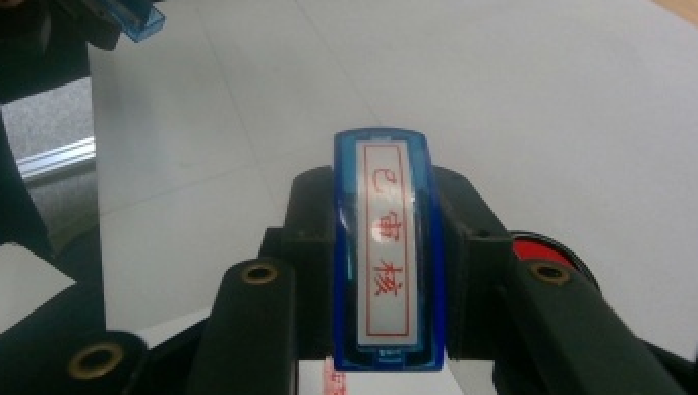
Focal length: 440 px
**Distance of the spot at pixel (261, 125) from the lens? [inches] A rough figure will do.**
13 inches

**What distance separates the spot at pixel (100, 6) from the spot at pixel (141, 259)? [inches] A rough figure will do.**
6 inches

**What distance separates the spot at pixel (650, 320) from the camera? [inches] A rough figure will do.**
9 inches

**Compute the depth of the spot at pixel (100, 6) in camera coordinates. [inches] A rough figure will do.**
9 inches

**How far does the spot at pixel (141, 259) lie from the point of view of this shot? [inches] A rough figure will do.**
10 inches

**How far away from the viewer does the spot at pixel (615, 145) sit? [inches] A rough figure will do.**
12 inches

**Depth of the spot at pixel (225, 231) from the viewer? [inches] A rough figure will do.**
11 inches

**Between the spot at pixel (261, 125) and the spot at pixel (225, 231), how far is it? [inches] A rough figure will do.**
4 inches

